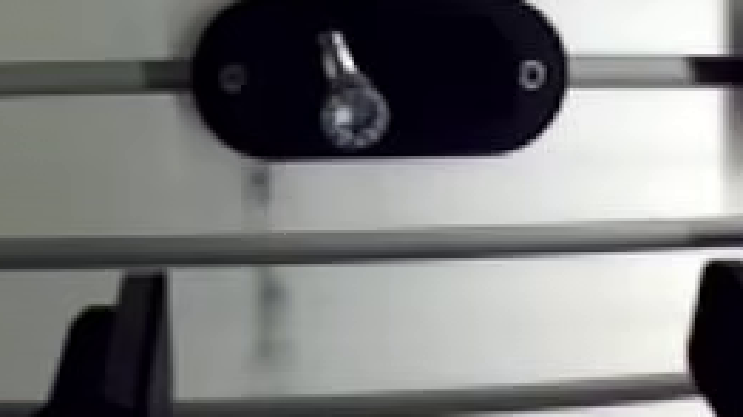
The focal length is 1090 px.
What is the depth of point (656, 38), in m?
0.30
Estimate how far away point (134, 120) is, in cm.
30.3
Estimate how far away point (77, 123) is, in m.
0.30
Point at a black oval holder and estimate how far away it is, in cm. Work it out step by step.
Location: (455, 52)
Edges: (191, 75), (565, 75)
Size in pixels = 565 - 191 = 374 px
Real size ≈ 10.4 cm
Depth = focal length * real size / size in pixels = 1090 * 10.4 / 374 = 30.3 cm
